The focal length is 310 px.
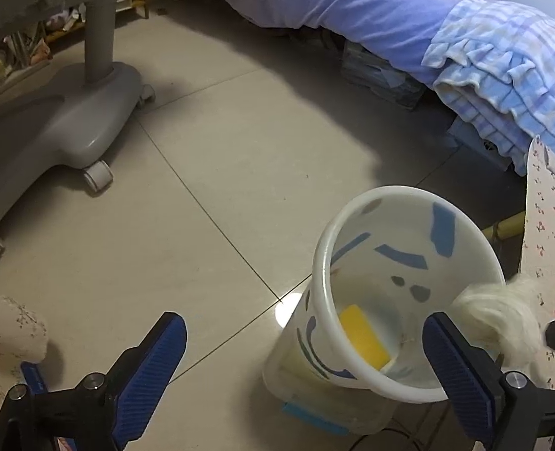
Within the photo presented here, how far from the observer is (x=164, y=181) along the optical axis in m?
0.651

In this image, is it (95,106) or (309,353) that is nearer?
(309,353)

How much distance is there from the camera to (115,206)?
607 mm

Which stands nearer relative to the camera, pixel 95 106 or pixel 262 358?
pixel 262 358

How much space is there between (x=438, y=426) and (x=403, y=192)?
471 mm

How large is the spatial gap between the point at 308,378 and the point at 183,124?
0.665m

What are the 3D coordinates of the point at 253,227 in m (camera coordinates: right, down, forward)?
(-0.049, 0.003, 0.615)

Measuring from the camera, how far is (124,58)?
0.917 meters

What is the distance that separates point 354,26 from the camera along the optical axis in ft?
2.051

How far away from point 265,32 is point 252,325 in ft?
3.549

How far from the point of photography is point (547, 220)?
11.13 inches

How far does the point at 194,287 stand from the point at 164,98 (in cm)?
57.1

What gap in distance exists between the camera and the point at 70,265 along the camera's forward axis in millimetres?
529

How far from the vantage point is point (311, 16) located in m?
0.706

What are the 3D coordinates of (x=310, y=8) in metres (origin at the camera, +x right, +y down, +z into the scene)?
(0.076, -0.592, 0.690)

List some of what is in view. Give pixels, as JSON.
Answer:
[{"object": "white plastic bin", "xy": [409, 387]}]

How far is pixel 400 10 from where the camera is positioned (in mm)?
523

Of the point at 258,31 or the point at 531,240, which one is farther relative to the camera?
the point at 258,31
